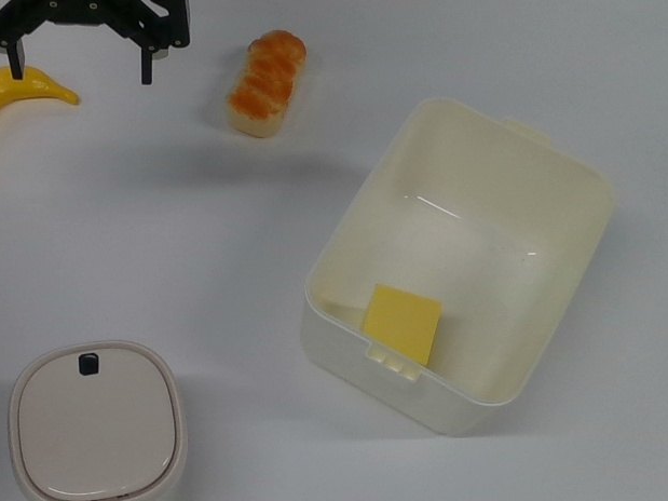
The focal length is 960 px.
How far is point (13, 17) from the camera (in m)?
0.636
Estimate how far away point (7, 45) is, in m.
0.662
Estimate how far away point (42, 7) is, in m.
0.614
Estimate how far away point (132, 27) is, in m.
0.637
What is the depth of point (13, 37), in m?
0.651
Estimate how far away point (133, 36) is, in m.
0.649
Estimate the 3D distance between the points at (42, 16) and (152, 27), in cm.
7.7
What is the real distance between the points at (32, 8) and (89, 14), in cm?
3.6
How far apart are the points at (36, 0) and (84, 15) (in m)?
0.033
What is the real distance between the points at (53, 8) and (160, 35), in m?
0.078
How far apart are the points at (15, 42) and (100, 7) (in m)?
0.091
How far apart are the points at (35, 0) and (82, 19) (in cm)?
3.4
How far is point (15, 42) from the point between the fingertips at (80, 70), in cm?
5.1
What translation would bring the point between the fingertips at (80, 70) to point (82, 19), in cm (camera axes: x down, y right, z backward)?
-1.9, 1.0, 6.4
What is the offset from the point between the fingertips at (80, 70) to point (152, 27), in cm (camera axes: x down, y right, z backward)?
-2.0, 5.5, 4.2
